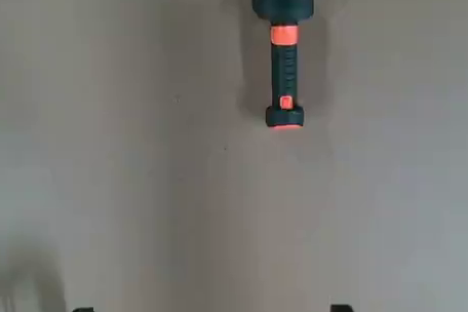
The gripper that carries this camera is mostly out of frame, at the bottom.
Input: Where does the black-and-orange barcode scanner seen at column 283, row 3 sit laterally compared with the fingertips, in inches? No need to be exact. Digits only. Positive means left.
Output: -2
Input: Tell me whether the jaws would still fall short of the black-and-orange barcode scanner once pushed 20 inches along their axis. Reply YES or NO.
Output: NO
Input: quick one: wrist camera frame, up or down for the fingers to point at the black-and-orange barcode scanner
Output: up
